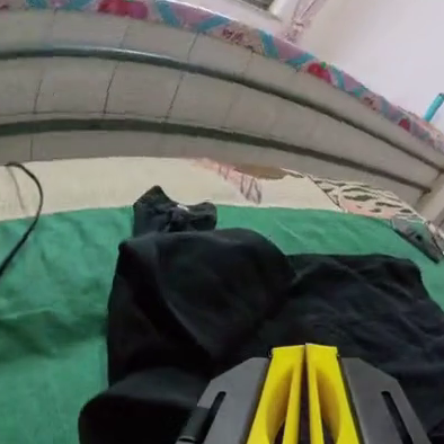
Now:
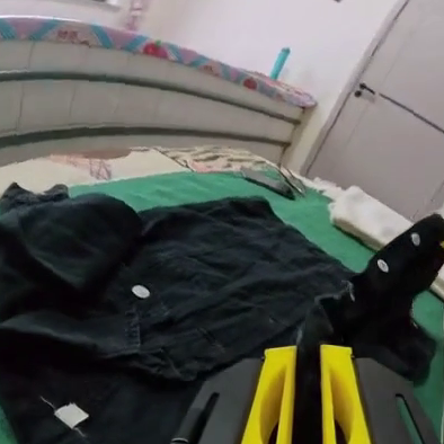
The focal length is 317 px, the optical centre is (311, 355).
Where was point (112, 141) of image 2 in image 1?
[263, 155]
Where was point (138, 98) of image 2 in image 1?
[294, 116]
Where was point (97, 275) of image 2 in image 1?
[233, 338]
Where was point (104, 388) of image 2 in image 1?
out of view
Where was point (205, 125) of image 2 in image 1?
[355, 157]
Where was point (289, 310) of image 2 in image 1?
[427, 410]
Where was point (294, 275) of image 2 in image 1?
[436, 367]
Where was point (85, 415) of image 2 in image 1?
out of view
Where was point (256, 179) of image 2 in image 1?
[405, 234]
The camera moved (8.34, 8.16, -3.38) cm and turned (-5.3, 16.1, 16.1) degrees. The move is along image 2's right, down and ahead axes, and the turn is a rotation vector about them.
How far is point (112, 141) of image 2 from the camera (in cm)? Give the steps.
Same point in image 1: (263, 155)
Lens distortion: too large to triangulate
Depth ≈ 104.7 cm
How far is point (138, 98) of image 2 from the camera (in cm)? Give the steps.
Same point in image 1: (294, 116)
Lens distortion: too large to triangulate
Depth ≈ 98.8 cm
